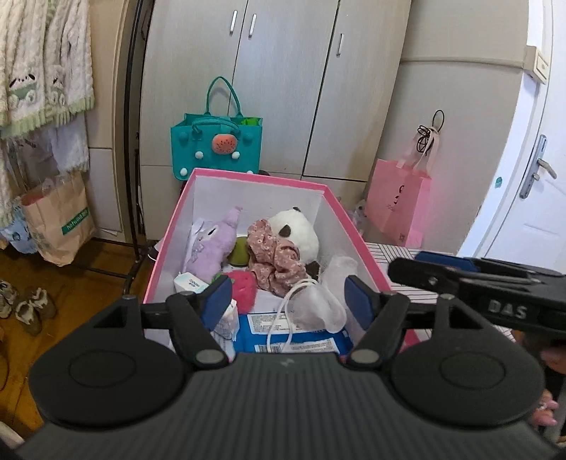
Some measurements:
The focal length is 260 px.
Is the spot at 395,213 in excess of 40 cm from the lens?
yes

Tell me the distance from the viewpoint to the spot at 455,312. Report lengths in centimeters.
about 7.8 cm

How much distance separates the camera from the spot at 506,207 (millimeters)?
about 614 mm

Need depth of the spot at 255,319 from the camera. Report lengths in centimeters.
about 27.3 cm

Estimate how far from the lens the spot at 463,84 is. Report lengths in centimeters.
about 65.8 cm

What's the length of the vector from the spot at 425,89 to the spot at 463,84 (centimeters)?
about 22.1 cm

